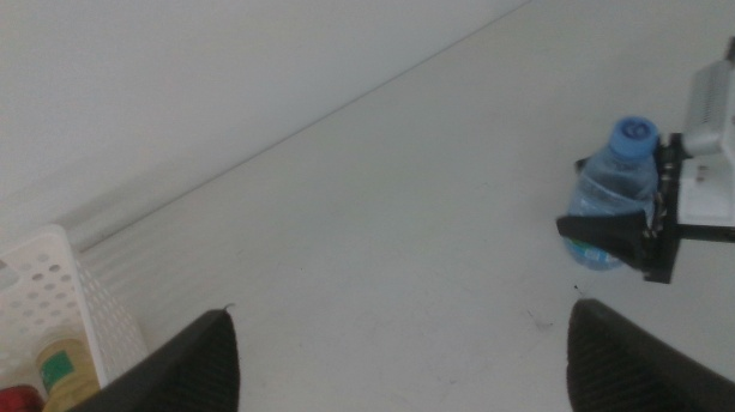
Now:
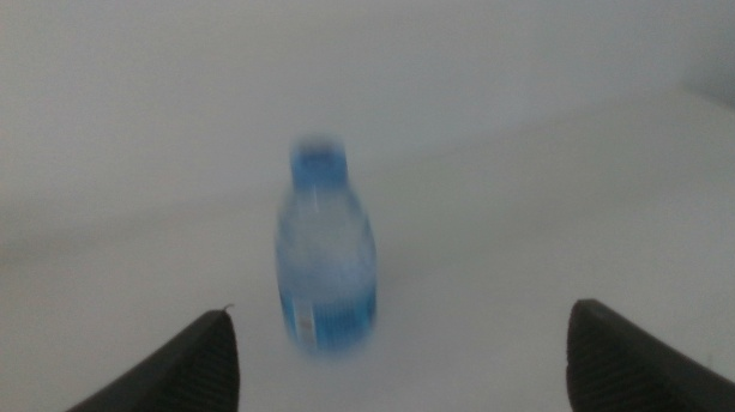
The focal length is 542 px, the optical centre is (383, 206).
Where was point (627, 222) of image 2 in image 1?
[576, 94]
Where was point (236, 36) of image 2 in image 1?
[232, 6]
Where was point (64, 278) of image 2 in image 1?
[147, 221]
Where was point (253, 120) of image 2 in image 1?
[259, 68]
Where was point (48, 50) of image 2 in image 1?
[93, 60]
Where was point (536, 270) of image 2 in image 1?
[505, 151]
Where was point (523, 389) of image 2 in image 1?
[501, 248]
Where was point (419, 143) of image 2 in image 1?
[397, 49]
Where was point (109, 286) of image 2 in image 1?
[185, 222]
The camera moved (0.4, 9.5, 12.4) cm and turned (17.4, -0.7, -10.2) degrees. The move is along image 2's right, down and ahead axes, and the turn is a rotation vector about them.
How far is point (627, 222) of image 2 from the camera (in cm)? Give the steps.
In image 1: (576, 94)
Lens distortion: small
Without the rotation = (576, 94) rotated by (-17.4, 0.7, 10.2) degrees = (584, 296)
Disparity in y = 296 - 222 = 74 px
Pixels from centre = 296 - 206 = 90 px
Depth = (focal length * move down - pixels from centre * move ahead) / disparity = (542 * 9.5 - 90 * 12.4) / 74 = (5149 - 1116) / 74 = 4033 / 74 = 54.5 cm
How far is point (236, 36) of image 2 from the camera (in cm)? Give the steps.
In image 1: (232, 6)
Lens distortion: small
Without the rotation = (232, 6) rotated by (-17.4, 0.7, 10.2) degrees = (270, 158)
Disparity in y = 158 - 36 = 122 px
Pixels from centre = 158 - 206 = -48 px
Depth = (focal length * move down - pixels from centre * move ahead) / disparity = (542 * 9.5 - (-48) * 12.4) / 122 = (5149 - (-595.2)) / 122 = 5744.2 / 122 = 47.1 cm
